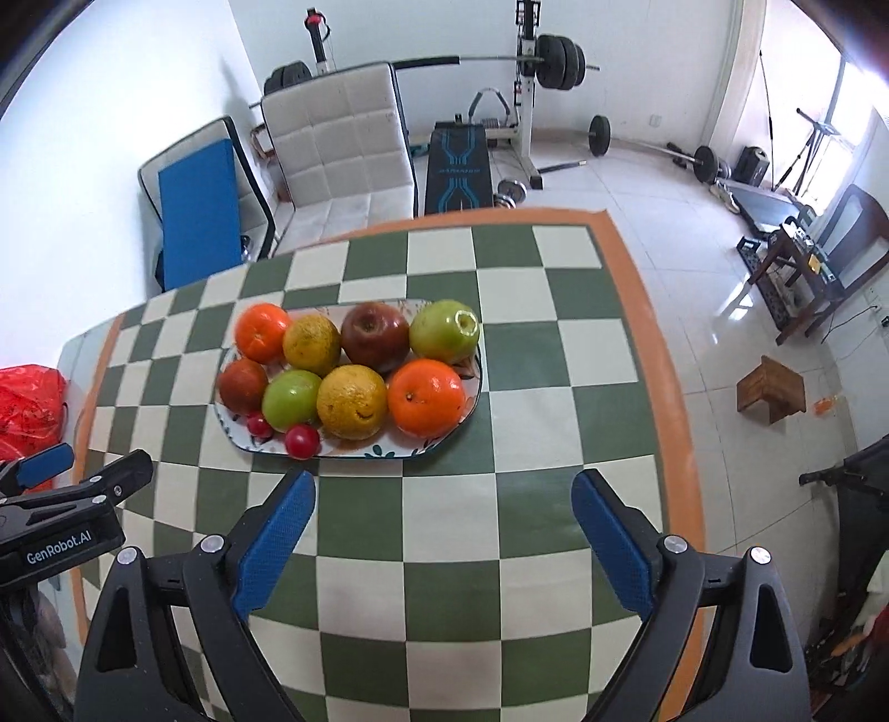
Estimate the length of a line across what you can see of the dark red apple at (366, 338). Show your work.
True size: about 5.9 cm
Endpoints: (341, 338), (409, 338)
Size in pixels = 409 - 341 = 68 px
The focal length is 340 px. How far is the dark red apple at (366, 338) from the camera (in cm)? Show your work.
Distance from the camera = focal length * true size / size in pixels = 340 * 5.9 / 68 = 29.5 cm
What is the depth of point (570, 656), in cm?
20.3
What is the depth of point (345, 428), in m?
0.255
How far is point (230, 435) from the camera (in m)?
0.284
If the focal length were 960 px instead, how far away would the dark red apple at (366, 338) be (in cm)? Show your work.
Distance from the camera = focal length * true size / size in pixels = 960 * 5.9 / 68 = 83.3 cm
